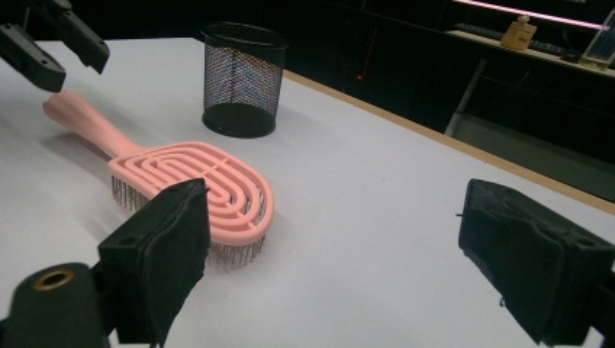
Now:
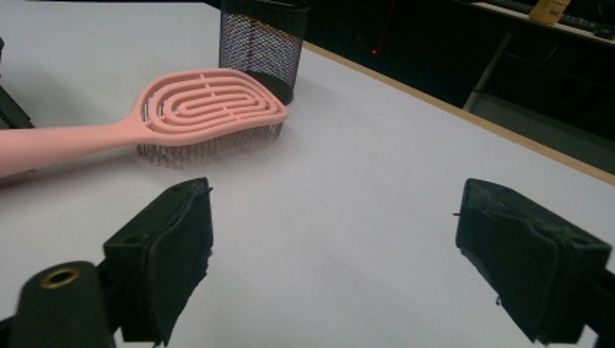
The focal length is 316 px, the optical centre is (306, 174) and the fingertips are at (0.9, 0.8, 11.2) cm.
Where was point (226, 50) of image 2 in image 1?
[211, 81]
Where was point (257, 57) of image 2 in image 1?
[239, 87]
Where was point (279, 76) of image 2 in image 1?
[260, 105]
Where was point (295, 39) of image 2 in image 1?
[276, 70]
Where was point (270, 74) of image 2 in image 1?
[252, 104]
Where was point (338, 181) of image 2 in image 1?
[317, 206]
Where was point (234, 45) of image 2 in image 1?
[218, 77]
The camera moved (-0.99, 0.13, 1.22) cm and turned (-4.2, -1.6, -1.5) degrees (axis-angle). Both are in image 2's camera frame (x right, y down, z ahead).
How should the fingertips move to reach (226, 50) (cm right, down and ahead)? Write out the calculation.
In image 1: (211, 81)
Lens distortion: small
Without the rotation = (211, 81) rotated by (4.2, 1.6, 1.5) degrees = (221, 54)
Disparity in x = 221 - 226 = -5 px, too small to triangulate
Estimated depth: about 29.5 cm
Right of the camera: about -7.4 cm
Down from the camera: about -11.8 cm
Offset = (right, down, depth) - fingertips = (-7.4, -11.8, 29.5) - (0.9, 0.8, 11.2) = (-8.3, -12.6, 18.3) cm
Between the fingers? no
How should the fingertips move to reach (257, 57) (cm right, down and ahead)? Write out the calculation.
In image 1: (239, 87)
Lens distortion: small
Without the rotation = (239, 87) rotated by (4.2, 1.6, 1.5) degrees = (249, 60)
Disparity in x = 249 - 257 = -8 px, too small to triangulate
Estimated depth: about 28.9 cm
Right of the camera = (x - centre x) * depth / focal length = (257 - 306) * 28.9 / 316 = -4.5 cm
Down from the camera = (y - centre y) * depth / focal length = (57 - 174) * 28.9 / 316 = -10.7 cm
Offset = (right, down, depth) - fingertips = (-4.5, -10.7, 28.9) - (0.9, 0.8, 11.2) = (-5.4, -11.5, 17.7) cm
Between the fingers? no
